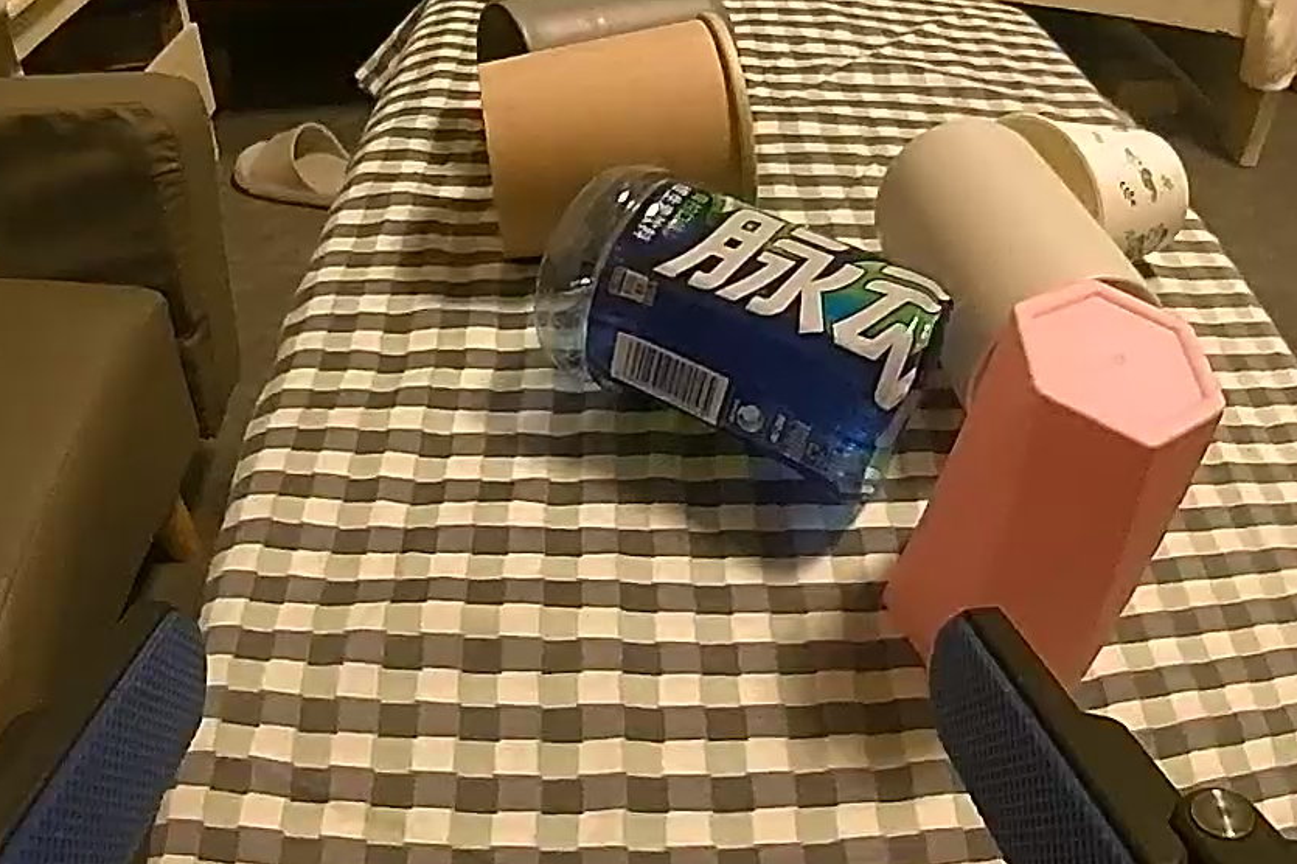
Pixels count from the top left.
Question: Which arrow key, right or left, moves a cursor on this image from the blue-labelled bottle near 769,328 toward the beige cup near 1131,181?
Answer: Right.

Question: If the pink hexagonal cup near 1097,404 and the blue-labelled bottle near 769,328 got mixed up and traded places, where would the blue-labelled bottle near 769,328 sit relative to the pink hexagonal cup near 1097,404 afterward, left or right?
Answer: Right.

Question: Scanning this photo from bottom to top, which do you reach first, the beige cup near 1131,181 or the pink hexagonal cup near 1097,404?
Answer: The pink hexagonal cup.

